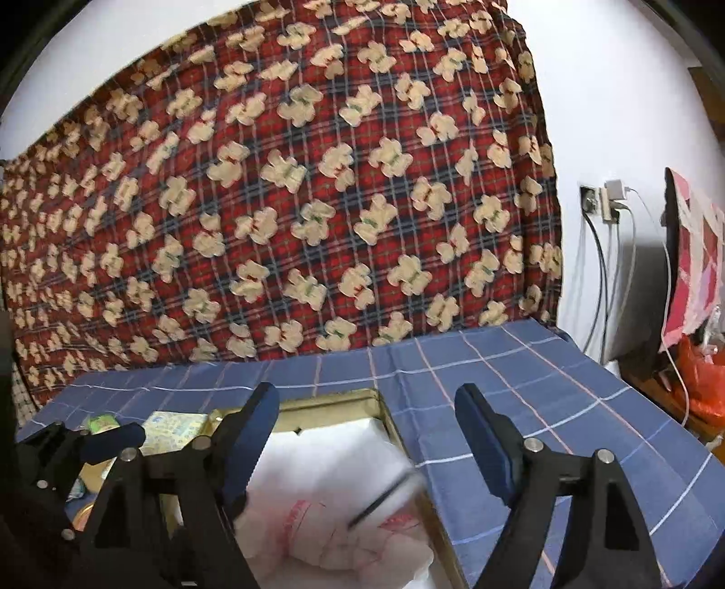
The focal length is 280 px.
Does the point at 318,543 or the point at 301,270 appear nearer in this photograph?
the point at 318,543

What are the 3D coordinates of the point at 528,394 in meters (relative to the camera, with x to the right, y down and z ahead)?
(0.213, 0.108, 0.308)

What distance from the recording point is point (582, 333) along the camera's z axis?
0.566 metres

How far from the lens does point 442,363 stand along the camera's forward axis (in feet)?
1.401

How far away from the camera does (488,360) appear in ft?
1.342

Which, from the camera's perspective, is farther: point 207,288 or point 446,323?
point 446,323

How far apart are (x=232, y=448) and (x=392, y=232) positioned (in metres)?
0.439

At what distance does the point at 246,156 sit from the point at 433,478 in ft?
1.670

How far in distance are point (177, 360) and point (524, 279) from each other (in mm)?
746

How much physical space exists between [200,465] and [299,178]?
1.446 feet

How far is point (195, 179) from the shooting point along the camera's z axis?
370mm

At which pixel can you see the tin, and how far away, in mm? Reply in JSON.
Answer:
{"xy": [326, 403], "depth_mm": 293}

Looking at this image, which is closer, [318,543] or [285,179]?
[318,543]

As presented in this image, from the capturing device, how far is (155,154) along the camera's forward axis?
13.69 inches

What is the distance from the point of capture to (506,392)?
32.6 cm

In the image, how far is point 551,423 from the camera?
249 millimetres

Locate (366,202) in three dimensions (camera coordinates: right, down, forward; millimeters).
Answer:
(1, -184, 445)

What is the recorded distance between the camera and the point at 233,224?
1.355ft
